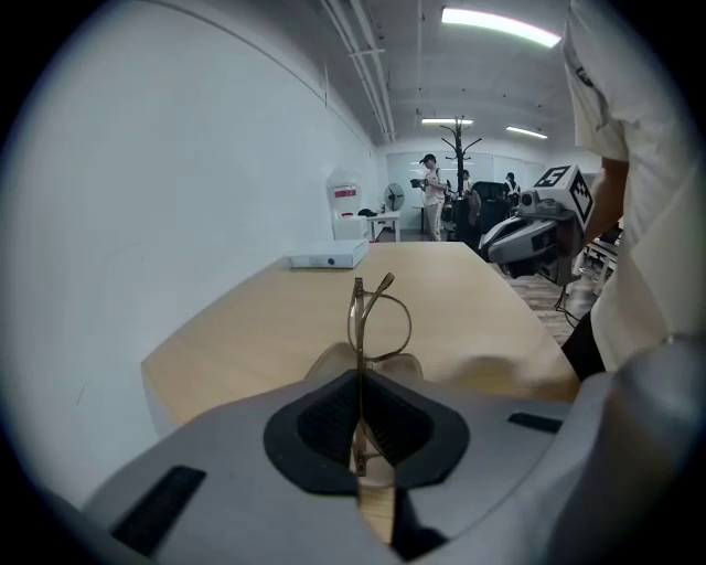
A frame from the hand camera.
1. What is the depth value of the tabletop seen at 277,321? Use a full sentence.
Measured from the camera, the tabletop seen at 277,321 is 39.3 cm away.
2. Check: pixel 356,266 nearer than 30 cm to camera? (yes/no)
no
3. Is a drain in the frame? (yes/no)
no
